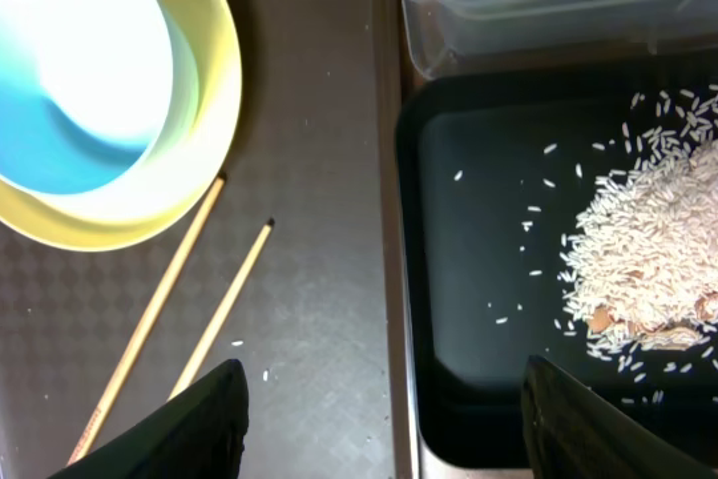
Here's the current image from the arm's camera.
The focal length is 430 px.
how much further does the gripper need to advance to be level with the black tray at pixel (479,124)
15.8 centimetres
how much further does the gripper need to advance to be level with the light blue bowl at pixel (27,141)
15.6 centimetres
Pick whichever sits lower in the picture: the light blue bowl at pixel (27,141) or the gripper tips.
the gripper tips
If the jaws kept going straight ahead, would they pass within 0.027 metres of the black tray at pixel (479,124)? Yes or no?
no
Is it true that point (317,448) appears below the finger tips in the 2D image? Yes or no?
yes
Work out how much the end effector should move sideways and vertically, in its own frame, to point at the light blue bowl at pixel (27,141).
18.8 centimetres to the left, 2.3 centimetres up
